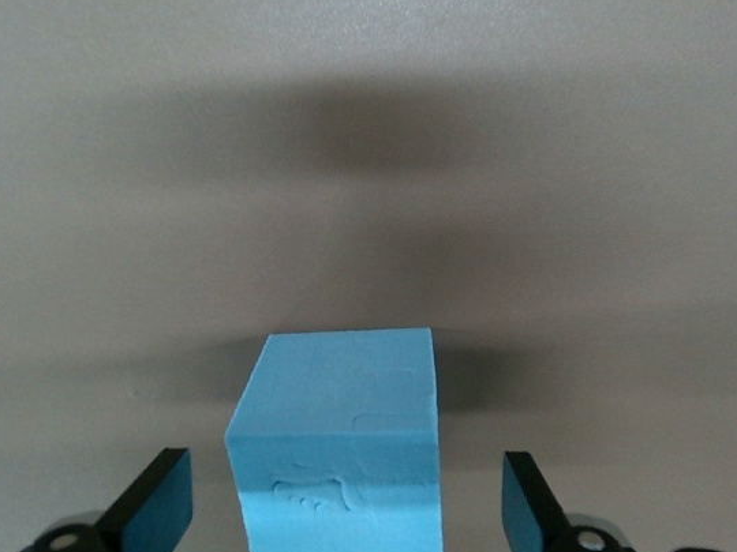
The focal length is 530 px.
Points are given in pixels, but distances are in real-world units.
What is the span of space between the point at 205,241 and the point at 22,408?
113 mm

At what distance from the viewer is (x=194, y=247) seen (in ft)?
0.61

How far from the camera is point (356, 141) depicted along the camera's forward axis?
16.7 cm

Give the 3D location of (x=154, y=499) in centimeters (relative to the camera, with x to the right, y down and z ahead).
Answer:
(-5.1, 5.4, 12.9)

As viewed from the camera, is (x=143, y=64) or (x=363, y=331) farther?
(x=363, y=331)

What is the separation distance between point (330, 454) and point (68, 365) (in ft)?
0.42

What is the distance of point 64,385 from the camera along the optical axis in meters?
0.21

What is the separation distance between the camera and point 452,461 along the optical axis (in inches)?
8.58

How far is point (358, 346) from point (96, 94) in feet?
0.38

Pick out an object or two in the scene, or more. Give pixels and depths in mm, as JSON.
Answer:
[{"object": "blue block", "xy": [337, 468], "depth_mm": 142}]

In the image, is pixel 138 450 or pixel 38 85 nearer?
pixel 38 85

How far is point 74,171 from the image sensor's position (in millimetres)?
176

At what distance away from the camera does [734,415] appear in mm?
202

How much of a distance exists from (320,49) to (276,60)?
0.01 m

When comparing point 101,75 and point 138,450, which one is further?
point 138,450

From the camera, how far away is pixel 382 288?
0.19 meters

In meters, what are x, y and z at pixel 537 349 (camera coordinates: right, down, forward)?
(0.062, 0.027, 0.195)

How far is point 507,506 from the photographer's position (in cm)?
14.4
